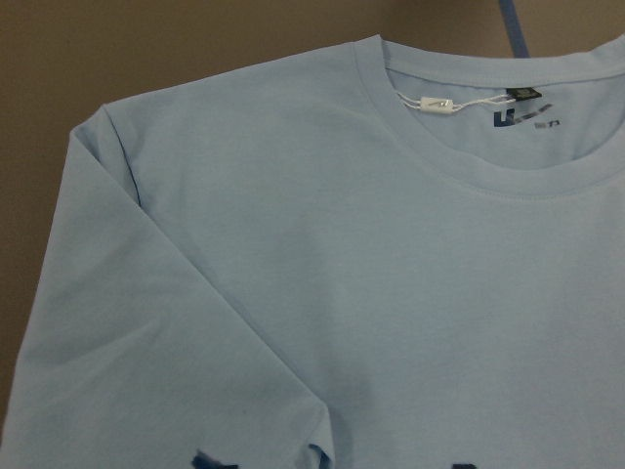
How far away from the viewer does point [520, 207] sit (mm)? 247 mm
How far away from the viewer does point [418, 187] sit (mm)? 250 mm
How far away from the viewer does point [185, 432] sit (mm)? 195 mm
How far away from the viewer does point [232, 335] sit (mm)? 213 mm
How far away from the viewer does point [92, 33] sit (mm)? 283 mm
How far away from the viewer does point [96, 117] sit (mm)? 258 mm
